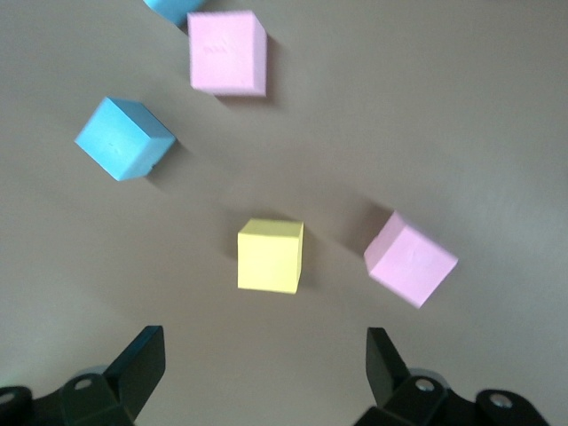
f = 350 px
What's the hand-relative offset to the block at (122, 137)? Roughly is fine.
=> 15 cm left; 13 cm up; 19 cm forward
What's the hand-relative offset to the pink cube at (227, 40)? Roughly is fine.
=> 4 cm left; 21 cm up; 16 cm forward
